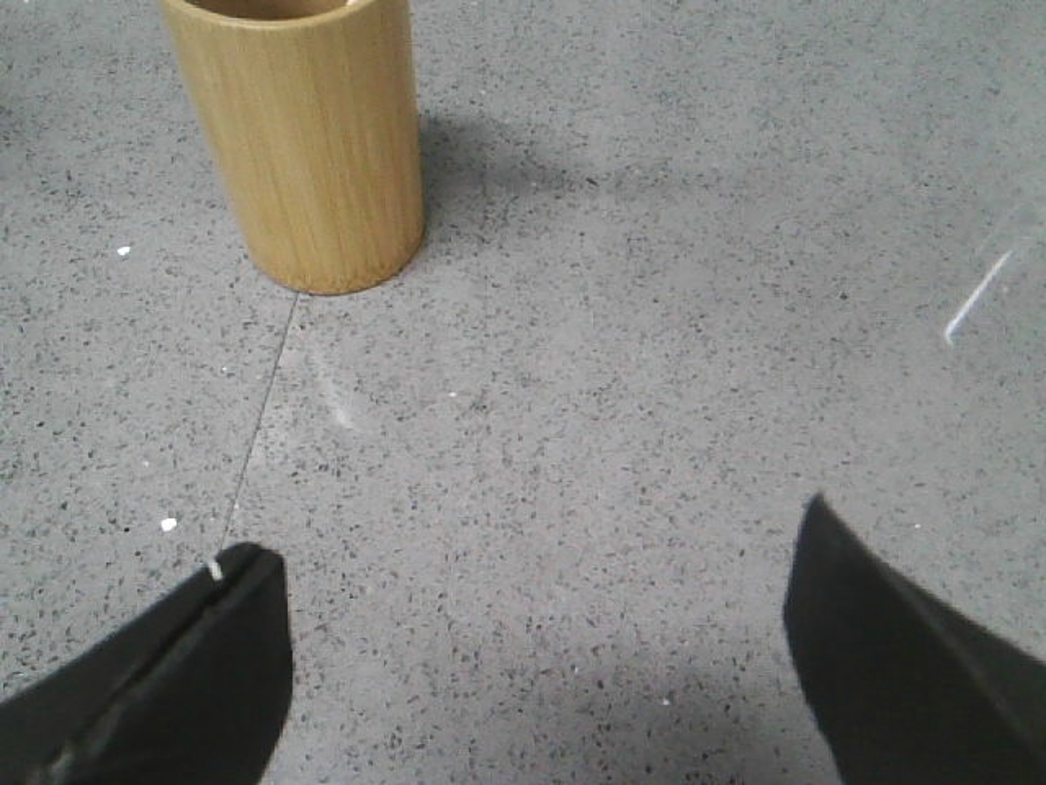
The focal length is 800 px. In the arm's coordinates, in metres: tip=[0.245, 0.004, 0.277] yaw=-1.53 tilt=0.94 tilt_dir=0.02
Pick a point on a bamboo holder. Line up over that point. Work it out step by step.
Bamboo holder: at (299, 85)
Spot straight below the gripper: (530, 764)
Error right in the image: about -0.069 m
Error up in the image: about 0.180 m
Image right, in the arm's axes = (cos(yaw), sin(yaw)) = (cos(-1.53), sin(-1.53)) = (0.041, -0.999)
Image up, in the arm's axes = (-sin(yaw), cos(yaw)) = (0.999, 0.041)
Move = error right * image right + error up * image up = -0.069 * (0.041, -0.999) + 0.180 * (0.999, 0.041) = (0.177, 0.076) m
Goal = tip + move = (0.245, 0.004) + (0.177, 0.076) = (0.422, 0.080) m
Length of the move = sqrt(0.177^2 + 0.076^2) = 0.193 m
Lined up already (within 0.02 m)? 0.193 >= 0.02, so no
